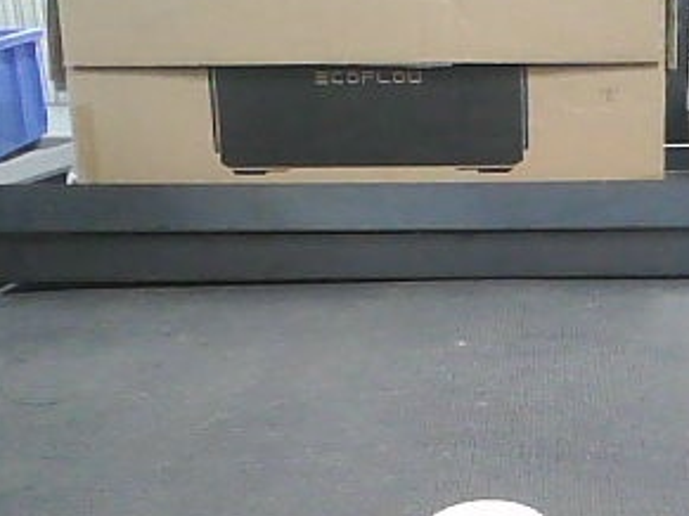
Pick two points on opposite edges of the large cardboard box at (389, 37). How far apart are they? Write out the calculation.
Real size ≈ 44.8 cm
Endpoints: (65, 37), (666, 37)
Apparent size = 666 - 65 = 601 px
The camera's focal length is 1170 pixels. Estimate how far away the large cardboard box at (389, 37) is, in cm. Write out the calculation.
Distance = focal length * real size / apparent size = 1170 * 44.8 / 601 = 87.2 cm
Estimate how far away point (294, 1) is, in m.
0.864
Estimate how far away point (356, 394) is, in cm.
67.0
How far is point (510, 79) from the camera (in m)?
0.885
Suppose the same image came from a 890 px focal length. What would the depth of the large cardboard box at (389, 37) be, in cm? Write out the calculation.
Distance = focal length * real size / apparent size = 890 * 44.8 / 601 = 66.3 cm
